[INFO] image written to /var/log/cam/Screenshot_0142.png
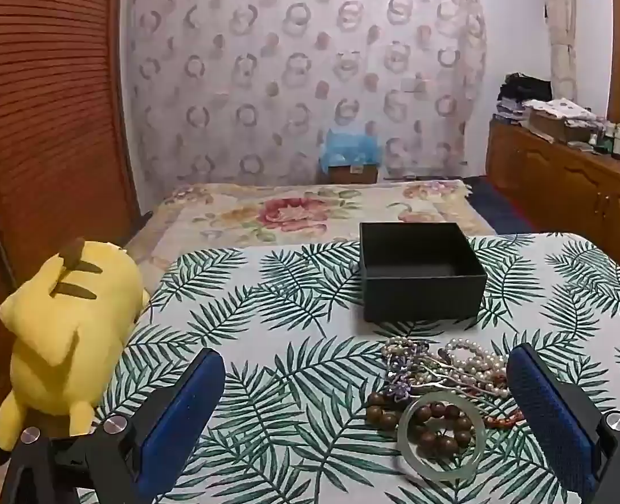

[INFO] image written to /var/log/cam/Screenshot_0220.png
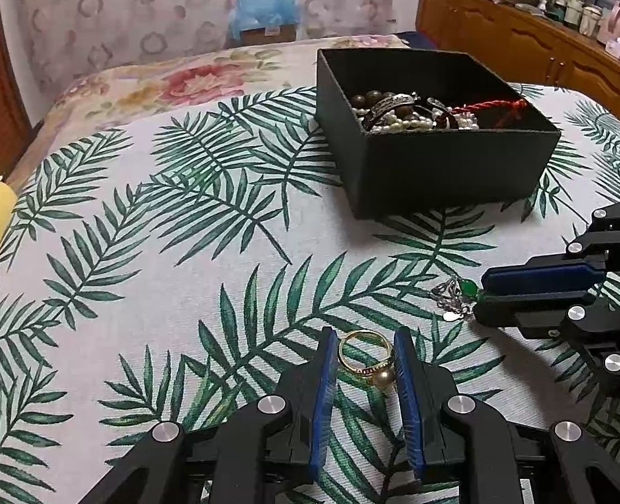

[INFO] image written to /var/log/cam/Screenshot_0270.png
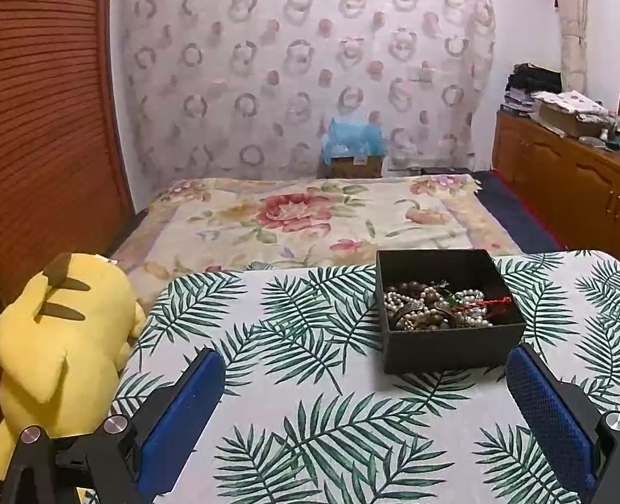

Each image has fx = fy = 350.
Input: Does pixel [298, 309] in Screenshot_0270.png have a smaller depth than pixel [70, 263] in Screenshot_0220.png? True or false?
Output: false
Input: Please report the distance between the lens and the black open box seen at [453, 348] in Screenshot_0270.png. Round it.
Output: 1 foot
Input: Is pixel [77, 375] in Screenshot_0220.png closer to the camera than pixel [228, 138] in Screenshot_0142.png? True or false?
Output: true
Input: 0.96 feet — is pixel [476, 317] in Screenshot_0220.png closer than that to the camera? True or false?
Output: true
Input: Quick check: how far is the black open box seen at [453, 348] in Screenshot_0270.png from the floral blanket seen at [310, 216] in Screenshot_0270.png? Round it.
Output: 3 feet
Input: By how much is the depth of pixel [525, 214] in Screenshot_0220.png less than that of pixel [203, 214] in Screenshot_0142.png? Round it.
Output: 4 feet
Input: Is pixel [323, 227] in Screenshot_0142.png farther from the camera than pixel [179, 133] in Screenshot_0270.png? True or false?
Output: false
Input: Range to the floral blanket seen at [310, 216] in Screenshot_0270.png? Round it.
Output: 4 feet
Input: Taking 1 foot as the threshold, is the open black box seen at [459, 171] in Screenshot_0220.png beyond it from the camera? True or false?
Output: false
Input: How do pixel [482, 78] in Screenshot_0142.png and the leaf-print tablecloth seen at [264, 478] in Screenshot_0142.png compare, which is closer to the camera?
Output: the leaf-print tablecloth seen at [264, 478] in Screenshot_0142.png
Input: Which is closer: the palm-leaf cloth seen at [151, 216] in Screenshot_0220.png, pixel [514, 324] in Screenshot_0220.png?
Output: pixel [514, 324] in Screenshot_0220.png
